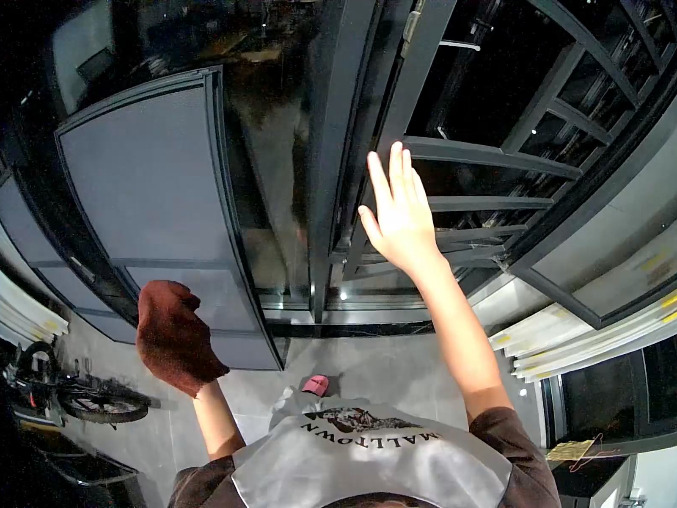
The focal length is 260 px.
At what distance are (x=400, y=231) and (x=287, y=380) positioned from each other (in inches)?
47.34

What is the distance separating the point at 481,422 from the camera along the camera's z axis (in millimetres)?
231

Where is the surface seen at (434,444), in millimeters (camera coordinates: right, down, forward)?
(95, 205, 208)

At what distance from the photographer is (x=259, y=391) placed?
116.2cm

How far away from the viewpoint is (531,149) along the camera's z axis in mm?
520

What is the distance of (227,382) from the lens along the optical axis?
1085mm

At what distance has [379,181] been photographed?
0.289 m

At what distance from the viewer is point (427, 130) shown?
93.8 cm

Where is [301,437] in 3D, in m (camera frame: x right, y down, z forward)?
(-0.046, 0.189, 0.220)

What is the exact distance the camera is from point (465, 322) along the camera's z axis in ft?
0.952

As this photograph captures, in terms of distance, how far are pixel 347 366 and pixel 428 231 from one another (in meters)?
1.144

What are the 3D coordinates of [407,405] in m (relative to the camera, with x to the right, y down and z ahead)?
(0.345, 0.819, 1.196)

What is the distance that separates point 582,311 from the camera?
59.7 cm

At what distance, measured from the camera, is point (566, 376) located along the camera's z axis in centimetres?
104.2

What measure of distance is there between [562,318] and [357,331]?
1.071 m
